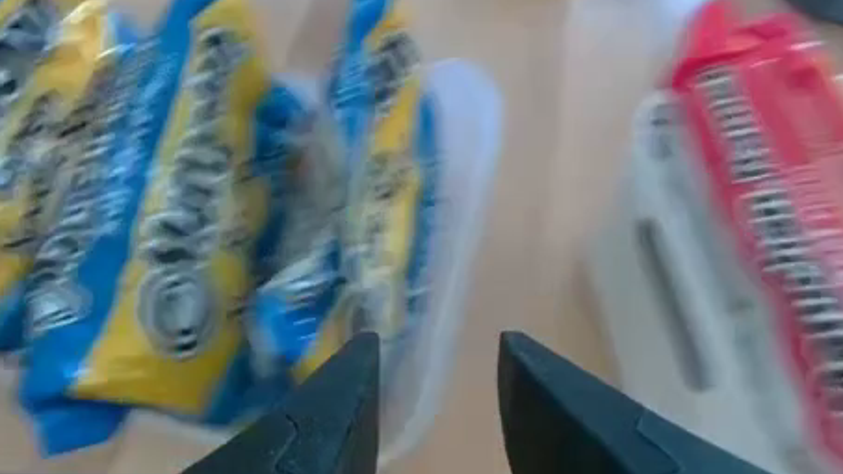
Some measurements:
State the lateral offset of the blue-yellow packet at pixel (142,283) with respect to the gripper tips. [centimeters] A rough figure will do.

6 centimeters left

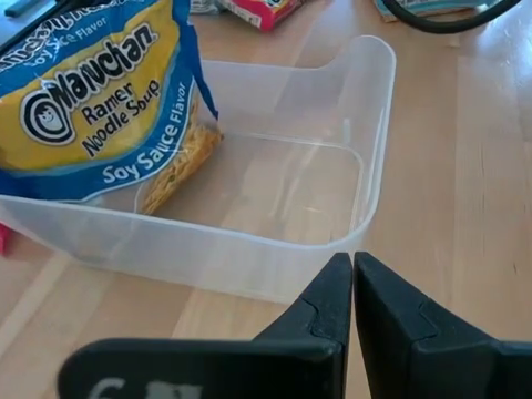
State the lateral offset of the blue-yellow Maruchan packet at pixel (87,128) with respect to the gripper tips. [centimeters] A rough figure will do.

12 centimeters left

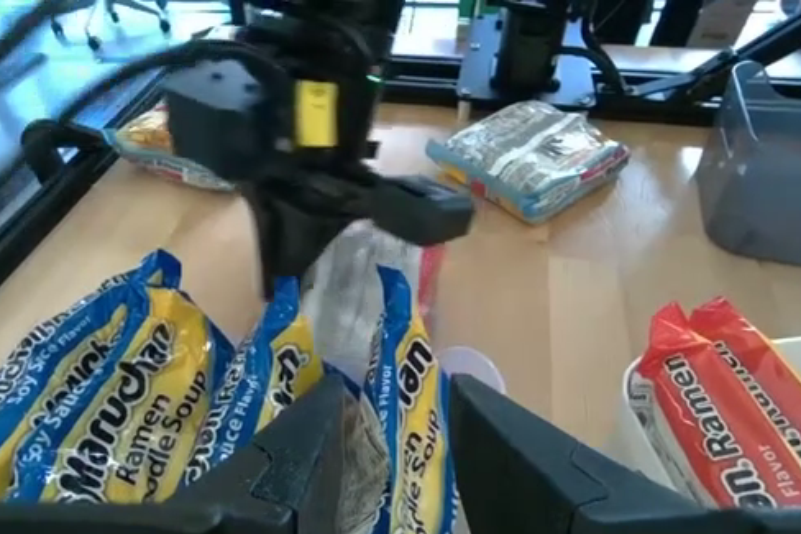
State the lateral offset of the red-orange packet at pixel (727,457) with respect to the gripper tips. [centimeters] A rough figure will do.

11 centimeters right

